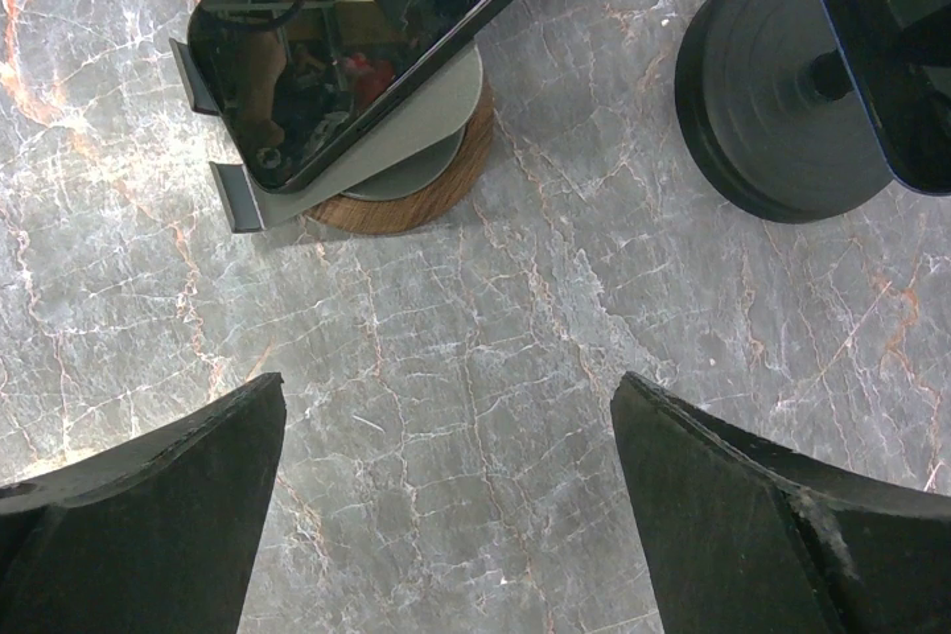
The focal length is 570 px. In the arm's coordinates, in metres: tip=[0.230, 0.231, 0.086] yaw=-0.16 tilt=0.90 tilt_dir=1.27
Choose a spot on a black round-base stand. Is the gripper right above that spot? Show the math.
Black round-base stand: at (777, 132)
Where the gripper would land: (413, 361)
Error right in the picture ≈ 0.147 m
Error up in the picture ≈ 0.094 m
Picture right, in the arm's axes = (cos(yaw), sin(yaw)) = (cos(-0.16), sin(-0.16)) = (0.987, -0.159)
Picture up, in the arm's axes = (-sin(yaw), cos(yaw)) = (0.159, 0.987)
Move = error right × picture right + error up × picture up = 0.147 × (0.987, -0.159) + 0.094 × (0.159, 0.987) = (0.160, 0.069) m
New position = tip + move = (0.230, 0.231) + (0.160, 0.069) = (0.390, 0.300) m
Length of the move = √(0.160² + 0.069²) = 0.174 m
Lined up (within 0.02 m)? 0.174 ≥ 0.02, so no
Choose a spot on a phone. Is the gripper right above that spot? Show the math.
Phone: at (311, 65)
Where the gripper would land: (413, 361)
Error right in the picture ≈ -0.037 m
Error up in the picture ≈ 0.092 m
Picture right, in the arm's axes = (cos(yaw), sin(yaw)) = (cos(-0.16), sin(-0.16)) = (0.987, -0.159)
Picture up, in the arm's axes = (-sin(yaw), cos(yaw)) = (0.159, 0.987)
Move = error right × picture right + error up × picture up = -0.037 × (0.987, -0.159) + 0.092 × (0.159, 0.987) = (-0.022, 0.097) m
New position = tip + move = (0.230, 0.231) + (-0.022, 0.097) = (0.208, 0.328) m
Length of the move = √((-0.022)² + 0.097²) = 0.099 m
Lined up (within 0.02 m)? 0.099 ≥ 0.02, so no
